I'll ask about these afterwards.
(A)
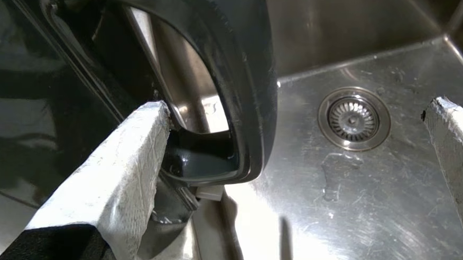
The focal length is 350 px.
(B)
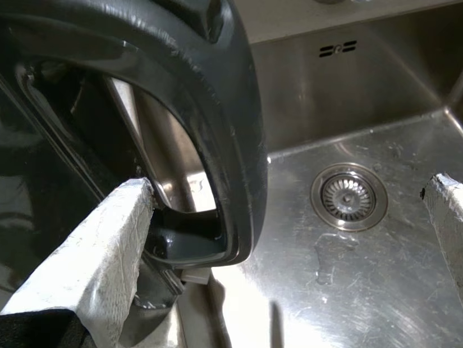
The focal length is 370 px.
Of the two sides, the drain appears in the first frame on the right.
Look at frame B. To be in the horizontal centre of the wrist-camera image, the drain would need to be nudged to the left.
